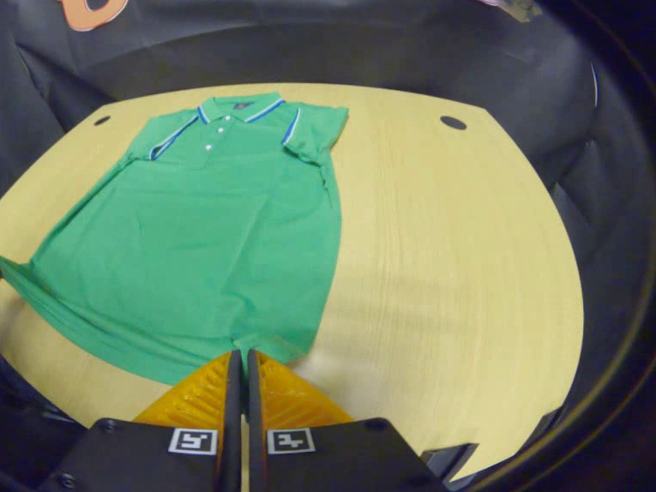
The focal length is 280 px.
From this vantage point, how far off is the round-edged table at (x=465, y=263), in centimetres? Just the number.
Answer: 27.6
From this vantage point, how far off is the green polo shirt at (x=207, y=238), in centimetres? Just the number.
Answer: 26.7
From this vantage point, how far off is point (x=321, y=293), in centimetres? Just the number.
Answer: 24.5
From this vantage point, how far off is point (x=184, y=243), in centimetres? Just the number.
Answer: 26.1
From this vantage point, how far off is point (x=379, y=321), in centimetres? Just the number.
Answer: 23.6
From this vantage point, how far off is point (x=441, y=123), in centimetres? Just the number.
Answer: 45.2
